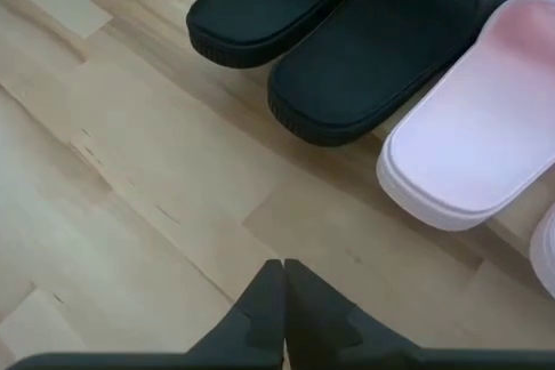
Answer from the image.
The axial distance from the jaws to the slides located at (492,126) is 0.129m.
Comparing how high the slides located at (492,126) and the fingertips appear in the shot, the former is higher.
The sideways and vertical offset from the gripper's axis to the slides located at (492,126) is 0.135m to the right and 0.025m up.
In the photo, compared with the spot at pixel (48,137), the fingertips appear lower.
